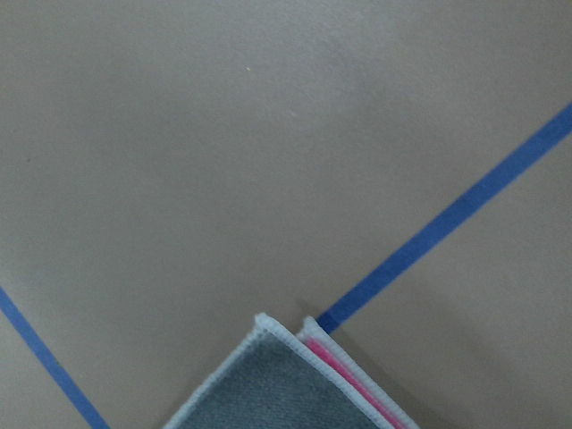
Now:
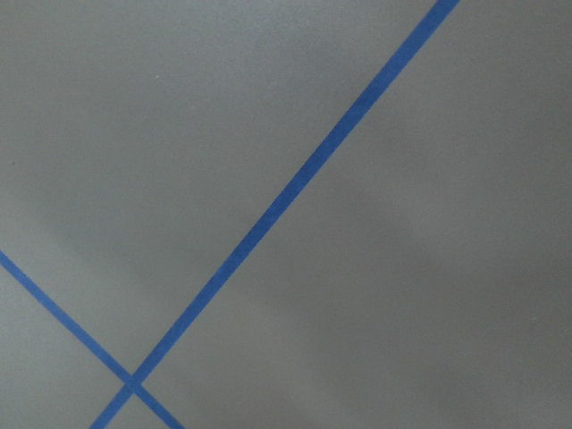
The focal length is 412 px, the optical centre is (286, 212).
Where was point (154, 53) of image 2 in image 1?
[245, 37]
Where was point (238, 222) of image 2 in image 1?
[331, 279]
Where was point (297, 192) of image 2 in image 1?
[425, 247]
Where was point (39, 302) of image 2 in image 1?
[31, 348]
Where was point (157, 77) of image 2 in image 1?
[245, 69]
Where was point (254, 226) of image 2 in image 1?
[354, 287]
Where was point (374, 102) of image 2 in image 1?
[558, 136]
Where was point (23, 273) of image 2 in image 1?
[16, 307]
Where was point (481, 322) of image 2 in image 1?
out of view
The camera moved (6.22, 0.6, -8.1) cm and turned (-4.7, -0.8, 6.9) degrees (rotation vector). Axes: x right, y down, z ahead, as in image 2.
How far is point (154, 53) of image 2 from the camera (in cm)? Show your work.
Same point in image 1: (245, 37)
Lens distortion: small
Without the rotation = (245, 37) rotated by (4.7, 0.8, -6.9) degrees = (226, 2)
Disparity in x = 226 - 154 = 72 px
Pixels from centre = 226 - 286 = -60 px
Depth = (focal length * move right - pixels from centre * move ahead) / disparity = (412 * 6.22 - (-60) * (-8.1)) / 72 = (2562.64 - 486) / 72 = 2076.64 / 72 = 28.8 cm
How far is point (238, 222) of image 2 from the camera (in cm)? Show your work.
Same point in image 1: (331, 279)
Lens distortion: small
Without the rotation = (331, 279) rotated by (4.7, 0.8, -6.9) degrees = (342, 239)
Disparity in x = 342 - 238 = 104 px
Pixels from centre = 342 - 286 = 56 px
Depth = (focal length * move right - pixels from centre * move ahead) / disparity = (412 * 6.22 - 56 * (-8.1)) / 104 = (2562.64 - (-453.6)) / 104 = 3016.24 / 104 = 29.0 cm
